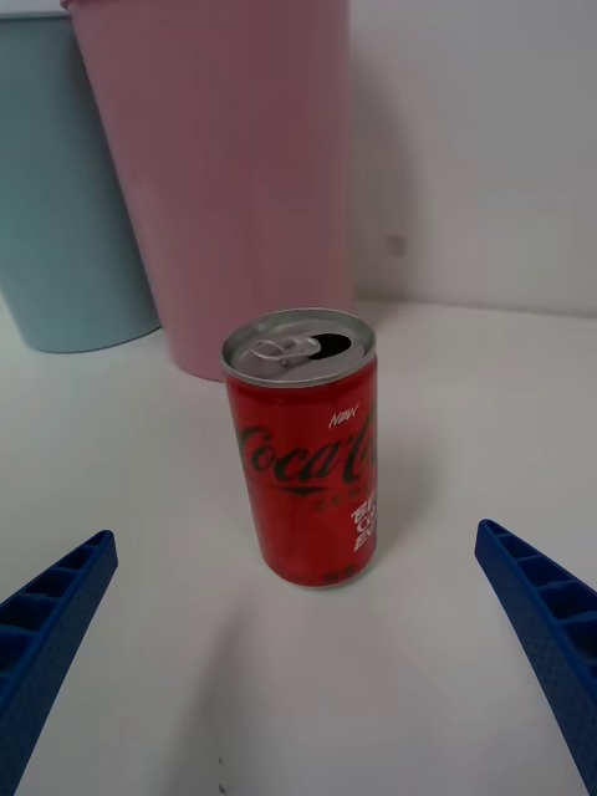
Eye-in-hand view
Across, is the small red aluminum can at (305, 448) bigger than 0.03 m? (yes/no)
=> Yes.
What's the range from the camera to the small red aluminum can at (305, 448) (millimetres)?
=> About 155 mm.
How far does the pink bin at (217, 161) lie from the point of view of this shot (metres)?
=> About 0.263 m.
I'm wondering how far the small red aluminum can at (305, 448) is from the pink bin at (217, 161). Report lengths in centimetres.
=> About 18.7 cm.
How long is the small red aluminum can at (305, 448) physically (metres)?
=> About 0.110 m.
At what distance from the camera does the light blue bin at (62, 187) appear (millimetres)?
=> About 338 mm.
